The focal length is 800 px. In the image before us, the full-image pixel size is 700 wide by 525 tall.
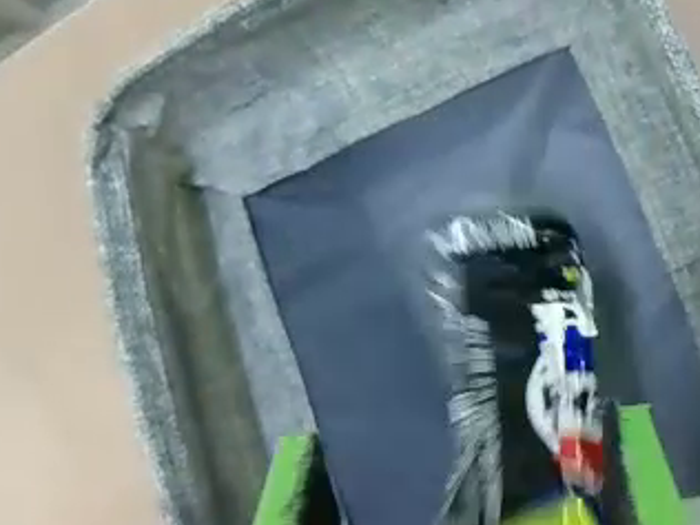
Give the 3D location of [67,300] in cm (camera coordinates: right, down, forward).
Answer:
(-15.4, 2.0, 41.9)

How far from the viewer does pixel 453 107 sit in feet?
1.09

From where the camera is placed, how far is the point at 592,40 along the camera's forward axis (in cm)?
30.5

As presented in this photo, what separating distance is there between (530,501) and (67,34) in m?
0.37

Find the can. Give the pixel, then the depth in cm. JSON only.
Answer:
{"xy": [526, 377], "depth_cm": 26.4}

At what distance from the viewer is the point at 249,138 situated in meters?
0.36

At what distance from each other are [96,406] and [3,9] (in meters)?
1.47

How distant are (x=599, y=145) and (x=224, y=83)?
15.9 centimetres

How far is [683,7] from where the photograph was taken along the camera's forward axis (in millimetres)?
306

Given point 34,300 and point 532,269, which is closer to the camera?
point 532,269

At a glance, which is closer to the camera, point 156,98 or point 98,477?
point 156,98

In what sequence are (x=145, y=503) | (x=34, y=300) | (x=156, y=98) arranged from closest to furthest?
(x=156, y=98)
(x=145, y=503)
(x=34, y=300)

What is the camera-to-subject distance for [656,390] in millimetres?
284

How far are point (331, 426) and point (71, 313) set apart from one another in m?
0.17

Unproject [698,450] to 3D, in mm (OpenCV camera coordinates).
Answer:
(129, 71, 274)

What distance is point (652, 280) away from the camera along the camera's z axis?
291mm

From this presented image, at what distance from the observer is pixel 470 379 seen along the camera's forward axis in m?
0.27

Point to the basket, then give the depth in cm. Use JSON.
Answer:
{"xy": [162, 266], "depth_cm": 32.9}

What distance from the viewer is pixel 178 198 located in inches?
14.24
